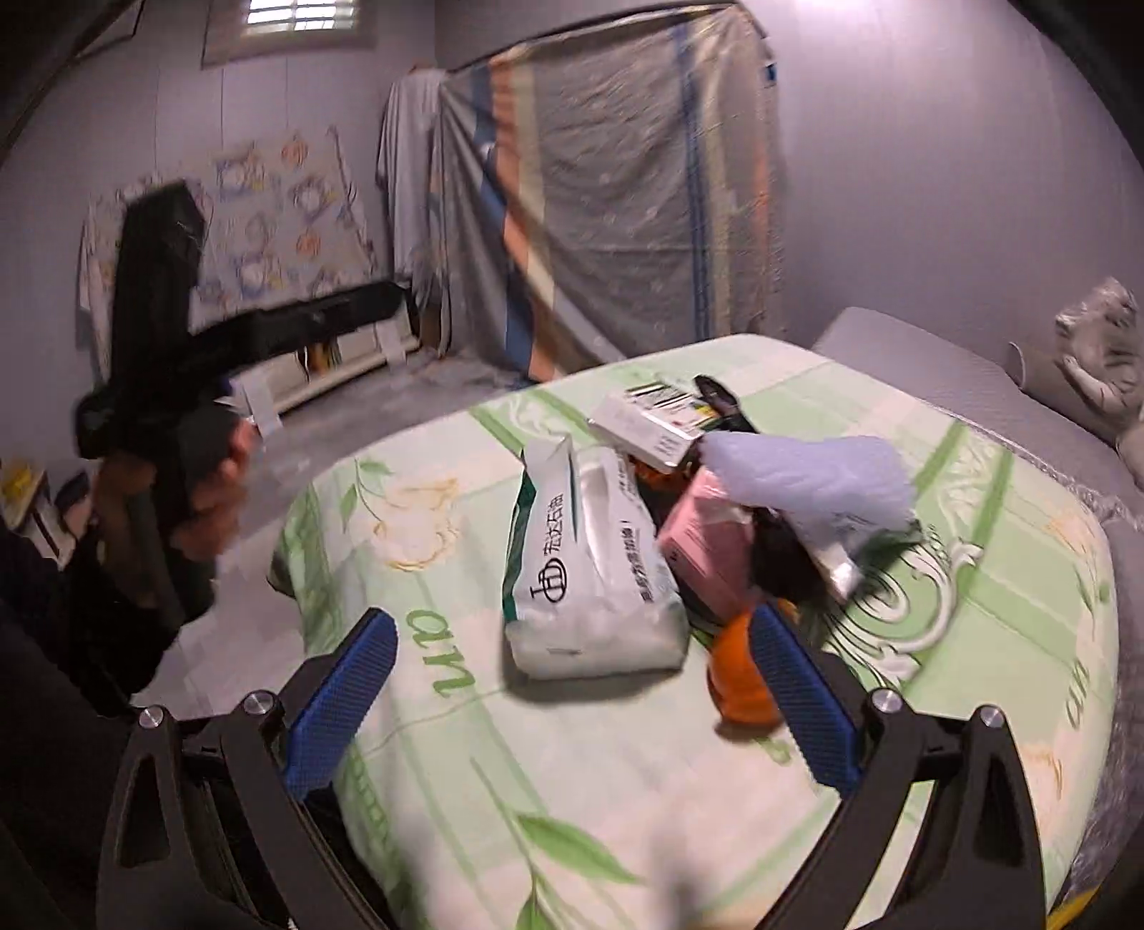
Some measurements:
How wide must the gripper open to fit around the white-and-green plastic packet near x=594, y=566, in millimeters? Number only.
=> 81
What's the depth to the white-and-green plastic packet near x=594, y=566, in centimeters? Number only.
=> 21.4
